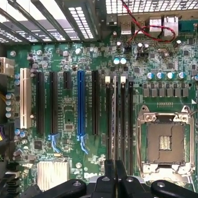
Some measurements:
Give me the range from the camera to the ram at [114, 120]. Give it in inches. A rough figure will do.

10 in

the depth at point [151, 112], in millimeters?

242 mm

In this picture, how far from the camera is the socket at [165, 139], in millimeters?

241 mm

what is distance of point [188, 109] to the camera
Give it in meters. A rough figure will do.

0.24 m

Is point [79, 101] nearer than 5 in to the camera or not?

no

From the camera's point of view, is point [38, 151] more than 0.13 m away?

yes

